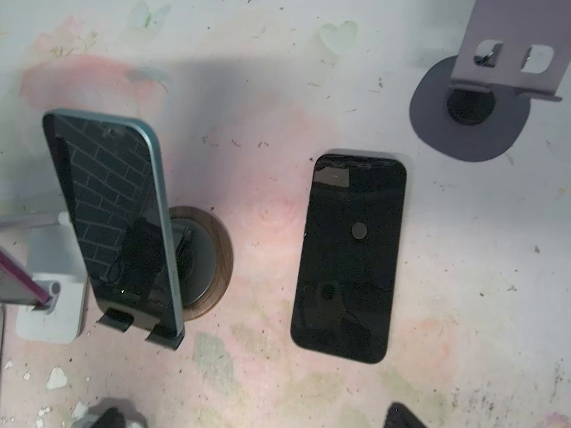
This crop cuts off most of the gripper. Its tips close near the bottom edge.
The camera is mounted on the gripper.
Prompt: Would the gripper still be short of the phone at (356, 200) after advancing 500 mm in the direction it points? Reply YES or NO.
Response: NO

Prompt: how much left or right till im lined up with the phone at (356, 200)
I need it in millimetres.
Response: Should be 87 mm to the right.

